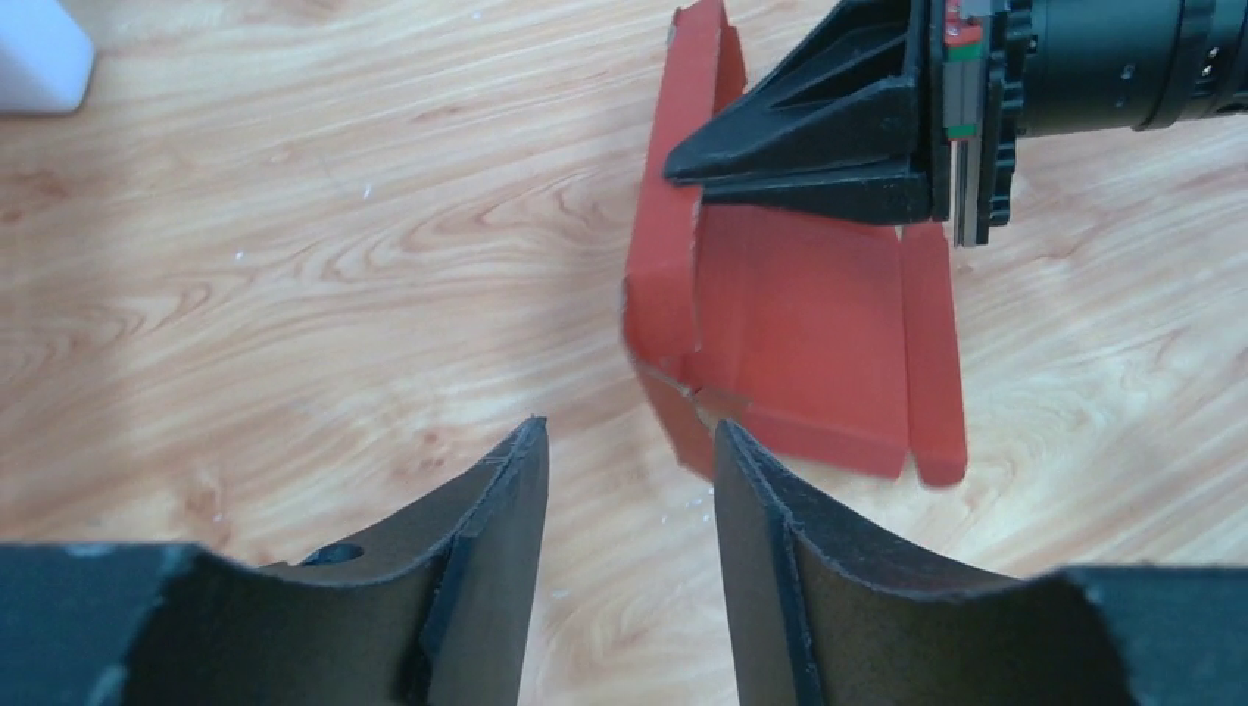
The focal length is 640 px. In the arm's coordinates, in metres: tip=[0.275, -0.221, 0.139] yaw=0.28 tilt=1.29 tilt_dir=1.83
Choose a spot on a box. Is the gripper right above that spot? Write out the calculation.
Box: at (802, 325)
Where the gripper would land: (605, 518)
Offset right in the picture ≈ 0.084 m
Offset up in the picture ≈ 0.082 m
Picture right, in the arm's axes = (cos(yaw), sin(yaw)) = (cos(0.28), sin(0.28)) = (0.961, 0.276)
Picture up, in the arm's axes = (-sin(yaw), cos(yaw)) = (-0.276, 0.961)
Move = offset right × picture right + offset up × picture up = 0.084 × (0.961, 0.276) + 0.082 × (-0.276, 0.961) = (0.058, 0.102) m
New position = tip + move = (0.275, -0.221) + (0.058, 0.102) = (0.333, -0.119) m
Length of the move = √(0.058² + 0.102²) = 0.117 m
Lined up (within 0.02 m)? 0.117 ≥ 0.02, so no
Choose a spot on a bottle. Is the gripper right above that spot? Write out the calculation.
Bottle: at (36, 50)
Where the gripper would land: (605, 518)
Offset right in the picture ≈ -0.259 m
Offset up in the picture ≈ 0.191 m
Picture right, in the arm's axes = (cos(yaw), sin(yaw)) = (cos(0.28), sin(0.28)) = (0.961, 0.276)
Picture up, in the arm's axes = (-sin(yaw), cos(yaw)) = (-0.276, 0.961)
Move = offset right × picture right + offset up × picture up = -0.259 × (0.961, 0.276) + 0.191 × (-0.276, 0.961) = (-0.302, 0.112) m
New position = tip + move = (0.275, -0.221) + (-0.302, 0.112) = (-0.027, -0.109) m
Length of the move = √((-0.302)² + 0.112²) = 0.322 m
Lined up (within 0.02 m)? 0.322 ≥ 0.02, so no
